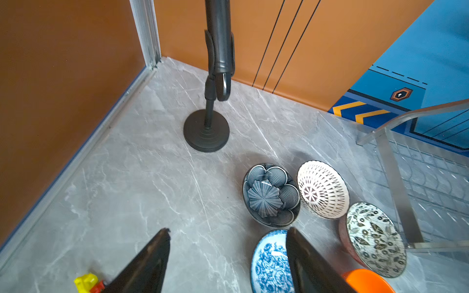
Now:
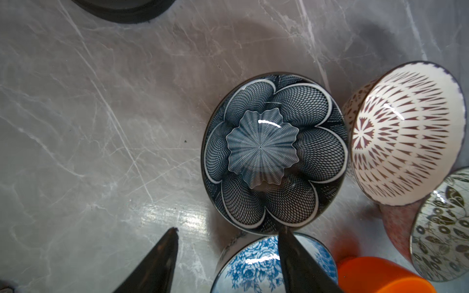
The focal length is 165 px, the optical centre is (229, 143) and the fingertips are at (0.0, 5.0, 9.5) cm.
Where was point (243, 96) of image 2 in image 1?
[253, 172]
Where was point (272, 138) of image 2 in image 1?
[268, 194]
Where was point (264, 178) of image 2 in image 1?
[267, 213]
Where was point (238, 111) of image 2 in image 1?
[252, 179]
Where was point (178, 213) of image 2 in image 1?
[224, 239]
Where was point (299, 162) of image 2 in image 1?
[282, 204]
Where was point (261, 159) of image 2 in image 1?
[264, 205]
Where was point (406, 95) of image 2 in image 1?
[320, 174]
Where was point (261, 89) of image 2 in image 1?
[260, 169]
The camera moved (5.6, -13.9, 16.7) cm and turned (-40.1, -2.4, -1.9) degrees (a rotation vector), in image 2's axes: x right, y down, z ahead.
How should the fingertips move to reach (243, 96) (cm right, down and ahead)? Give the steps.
In image 1: (253, 172)
Lens distortion: small, but non-square pixels can throw off triangulation
Depth by eye ≈ 12.0 cm
Right of the camera ≈ 1.1 cm
Down from the camera ≈ -3.2 cm
Offset = (right, down, depth) - fingertips = (1.1, -3.2, 12.0) - (0.0, 5.0, 9.5) = (1.1, -8.2, 2.5) cm
Is that point where the fingertips would close? no
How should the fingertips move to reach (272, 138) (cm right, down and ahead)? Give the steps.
In image 1: (268, 194)
Lens distortion: small, but non-square pixels can throw off triangulation
Depth by eye ≈ 15.9 cm
Right of the camera = (x - centre x) × depth / focal length = (272 - 229) × 15.9 / 165 = 4.1 cm
Down from the camera = (y - centre y) × depth / focal length = (138 - 143) × 15.9 / 165 = -0.5 cm
Offset = (right, down, depth) - fingertips = (4.1, -0.5, 15.9) - (0.0, 5.0, 9.5) = (4.1, -5.5, 6.4) cm
Is that point where the fingertips would close? no
